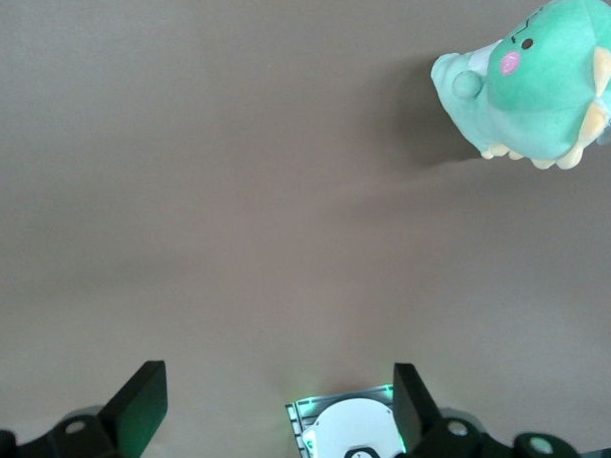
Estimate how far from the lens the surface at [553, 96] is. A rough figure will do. 295 millimeters.
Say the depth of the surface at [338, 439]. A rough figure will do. 602 millimeters.
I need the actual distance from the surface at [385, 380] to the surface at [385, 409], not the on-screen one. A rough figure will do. 47 millimeters.
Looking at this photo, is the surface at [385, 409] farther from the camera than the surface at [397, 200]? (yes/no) Yes.
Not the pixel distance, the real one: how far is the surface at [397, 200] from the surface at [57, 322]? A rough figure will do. 522 millimeters.
